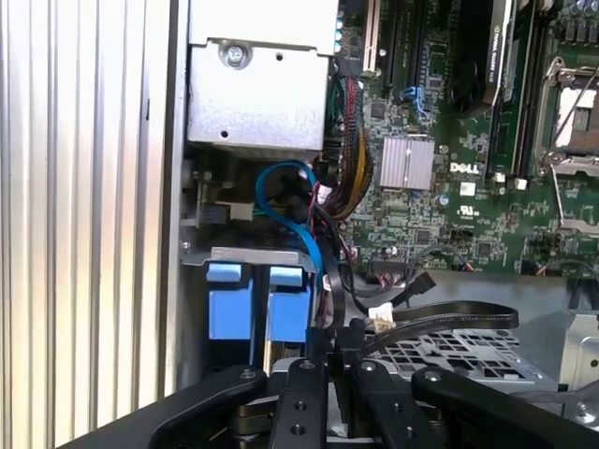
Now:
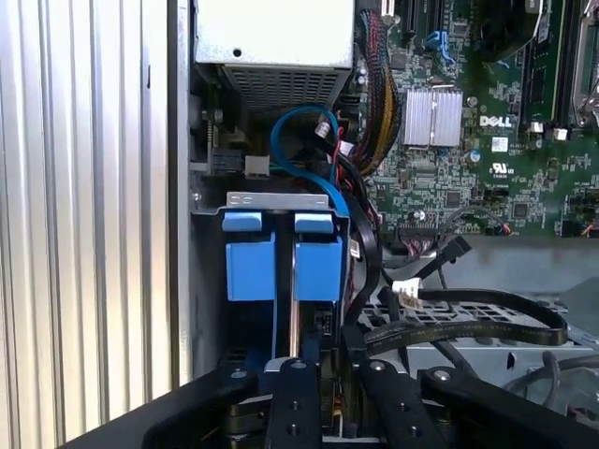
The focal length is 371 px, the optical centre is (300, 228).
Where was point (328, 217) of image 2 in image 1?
[298, 271]
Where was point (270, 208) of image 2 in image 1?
[249, 261]
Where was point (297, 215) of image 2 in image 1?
[272, 268]
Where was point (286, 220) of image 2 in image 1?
[263, 270]
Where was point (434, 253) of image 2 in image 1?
[404, 285]
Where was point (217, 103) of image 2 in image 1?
[207, 163]
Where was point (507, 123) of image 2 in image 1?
[475, 170]
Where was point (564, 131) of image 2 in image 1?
[524, 181]
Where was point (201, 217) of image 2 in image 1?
[189, 266]
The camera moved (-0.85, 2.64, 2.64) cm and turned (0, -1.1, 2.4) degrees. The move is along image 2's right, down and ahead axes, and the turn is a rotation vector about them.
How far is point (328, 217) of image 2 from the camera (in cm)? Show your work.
Same point in image 1: (298, 271)
Lens distortion: small
Without the rotation = (298, 271) rotated by (0, 1.1, -2.4) degrees = (307, 271)
Parallax in y = 271 − 217 = 54 px
Pixels from centre = 271 − 228 = 43 px
Depth = (focal length × move down − pixels from centre × move ahead) ÷ parallax = (371 × 2.64 − 43 × 2.64) ÷ 54 = (979.44 − 113.52) ÷ 54 = 865.92 ÷ 54 = 16.0 cm
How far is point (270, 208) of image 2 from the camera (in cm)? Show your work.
Same point in image 1: (249, 261)
Lens distortion: small
Without the rotation = (249, 261) rotated by (0, 1.1, -2.4) degrees = (258, 263)
Parallax in y = 263 − 208 = 55 px
Pixels from centre = 263 − 228 = 35 px
Depth = (focal length × move down − pixels from centre × move ahead) ÷ parallax = (371 × 2.64 − 35 × 2.64) ÷ 55 = (979.44 − 92.4) ÷ 55 = 887.04 ÷ 55 = 16.1 cm
